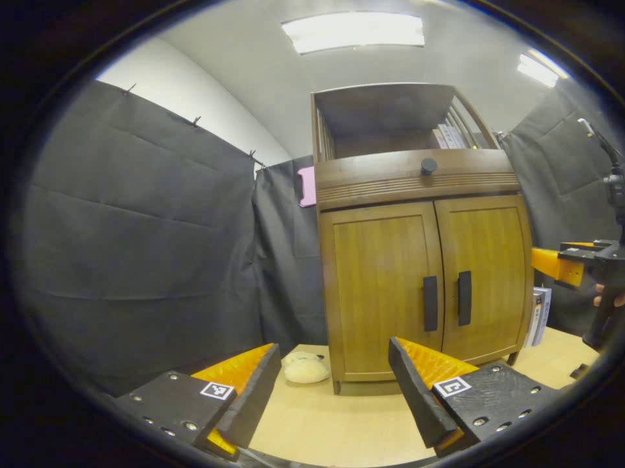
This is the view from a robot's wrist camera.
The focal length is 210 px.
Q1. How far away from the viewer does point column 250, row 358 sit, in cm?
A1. 10.9 cm, roughly.

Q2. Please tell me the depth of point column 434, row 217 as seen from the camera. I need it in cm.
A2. Roughly 38.1 cm from the viewpoint.

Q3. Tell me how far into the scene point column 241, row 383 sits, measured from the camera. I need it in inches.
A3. About 3.0 in.

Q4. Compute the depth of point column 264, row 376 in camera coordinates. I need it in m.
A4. Point column 264, row 376 sits about 0.096 m away.

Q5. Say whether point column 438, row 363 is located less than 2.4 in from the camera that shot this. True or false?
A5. false

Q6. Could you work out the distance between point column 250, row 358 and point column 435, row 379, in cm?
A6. Looks like 11.2 cm.

